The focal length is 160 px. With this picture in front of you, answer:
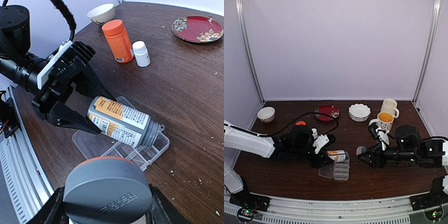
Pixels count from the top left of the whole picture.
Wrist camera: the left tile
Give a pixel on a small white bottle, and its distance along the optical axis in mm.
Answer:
[141,53], 342 mm

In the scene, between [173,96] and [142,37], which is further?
[142,37]

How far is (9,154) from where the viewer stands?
37.7 centimetres

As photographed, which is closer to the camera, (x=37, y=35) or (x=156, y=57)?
(x=156, y=57)

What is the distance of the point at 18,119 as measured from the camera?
44.5cm

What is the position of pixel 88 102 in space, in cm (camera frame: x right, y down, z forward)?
(-5.6, -2.3, 37.4)

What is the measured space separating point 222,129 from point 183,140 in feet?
0.243

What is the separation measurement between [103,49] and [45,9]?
1.180 feet

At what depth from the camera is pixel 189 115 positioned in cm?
26.7

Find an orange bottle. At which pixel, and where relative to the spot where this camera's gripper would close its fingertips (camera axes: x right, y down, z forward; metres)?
(117, 41), offset (0.017, -0.219, 0.255)

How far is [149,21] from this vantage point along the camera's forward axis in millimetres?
488

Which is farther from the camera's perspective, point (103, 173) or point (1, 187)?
point (1, 187)

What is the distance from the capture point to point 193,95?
0.937 feet

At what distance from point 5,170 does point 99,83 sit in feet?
1.186

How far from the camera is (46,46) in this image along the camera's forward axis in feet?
2.070

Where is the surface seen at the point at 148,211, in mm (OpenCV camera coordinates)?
(23, 61, 83)

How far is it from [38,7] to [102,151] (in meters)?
0.635

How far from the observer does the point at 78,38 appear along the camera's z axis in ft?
1.969

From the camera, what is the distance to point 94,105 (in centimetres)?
22.1
